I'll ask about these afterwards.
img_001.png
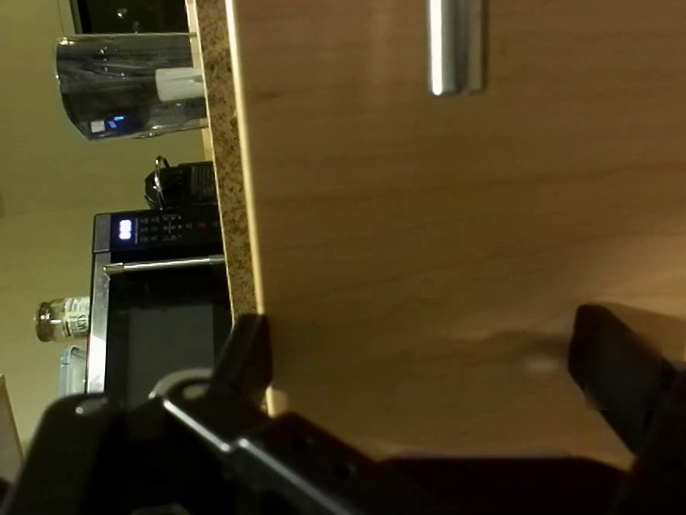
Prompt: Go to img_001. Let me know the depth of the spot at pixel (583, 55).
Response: I'd say 140 mm.

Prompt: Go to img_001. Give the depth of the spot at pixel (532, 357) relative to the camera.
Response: Its depth is about 162 mm.

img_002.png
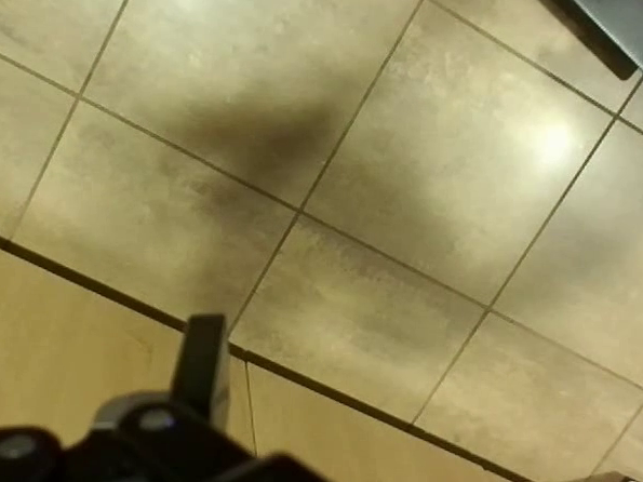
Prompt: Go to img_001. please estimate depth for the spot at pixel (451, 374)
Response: That's 162 mm.

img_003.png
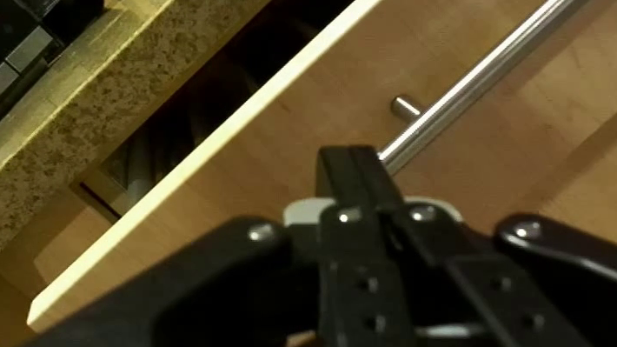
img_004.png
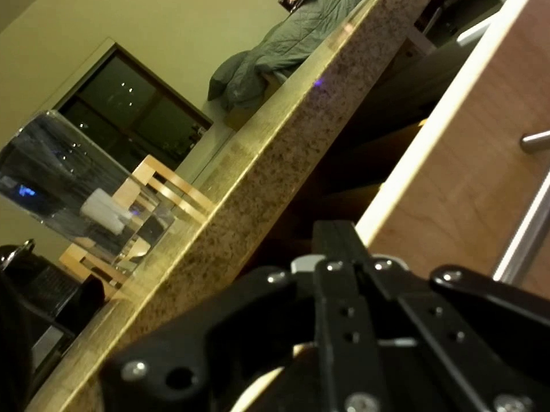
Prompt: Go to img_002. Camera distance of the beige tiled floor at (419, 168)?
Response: 1198 mm or so.

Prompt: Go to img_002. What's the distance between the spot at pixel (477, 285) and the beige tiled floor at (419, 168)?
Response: About 220 mm apart.

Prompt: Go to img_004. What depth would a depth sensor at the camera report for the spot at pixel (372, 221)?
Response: I'd say 188 mm.

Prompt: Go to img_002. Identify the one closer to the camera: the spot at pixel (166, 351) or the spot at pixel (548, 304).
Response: That would be the spot at pixel (166, 351).

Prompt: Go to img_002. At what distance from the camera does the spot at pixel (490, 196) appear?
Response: 1228 mm from the camera.

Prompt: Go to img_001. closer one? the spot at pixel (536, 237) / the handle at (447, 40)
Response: Going with the handle at (447, 40).

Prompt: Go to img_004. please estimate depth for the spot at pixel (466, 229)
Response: Estimated at 197 mm.

